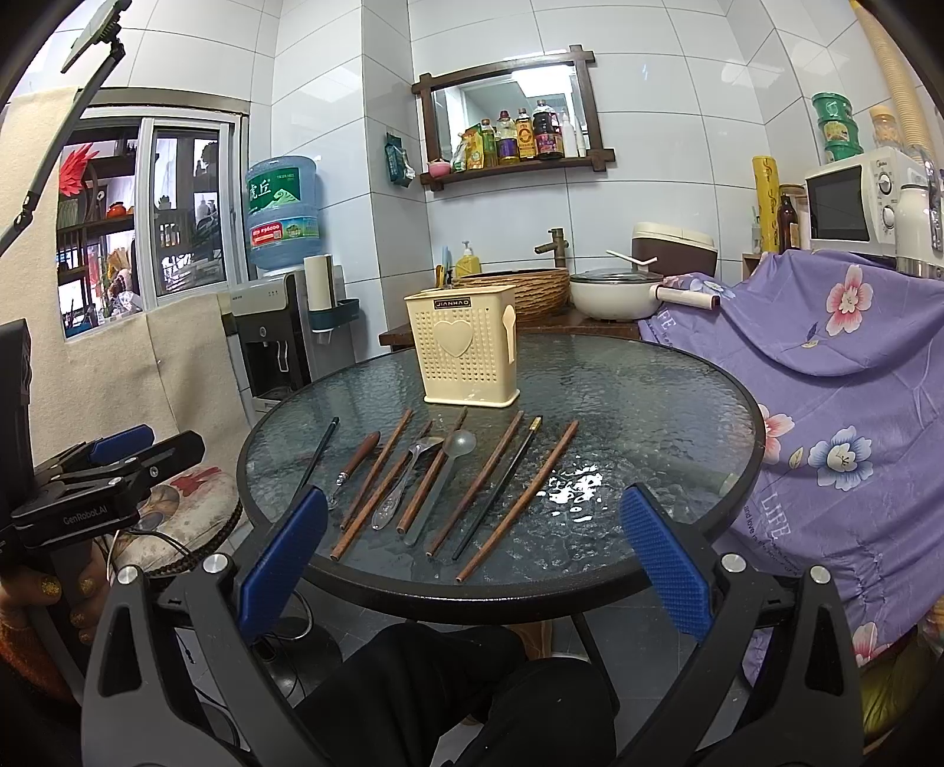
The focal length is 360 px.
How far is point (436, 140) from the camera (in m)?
1.298
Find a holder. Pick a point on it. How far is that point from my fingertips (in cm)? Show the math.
Where the fingertips would meet: pixel (475, 480), depth ≈ 12.9 cm
Holder: pixel (463, 355), depth ≈ 48.6 cm
Ahead = object depth − fingertip depth = 48.6 − 12.9 = 35.7 cm
Right of the fingertips ≈ -1.3 cm
Down from the fingertips ≈ -7.0 cm
Total distance = √(ahead² + right² + down²) = √(35.7² + (-1.3)² + (-7.0)²) = 36.4 cm
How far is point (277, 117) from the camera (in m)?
1.076
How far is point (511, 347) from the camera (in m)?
0.492
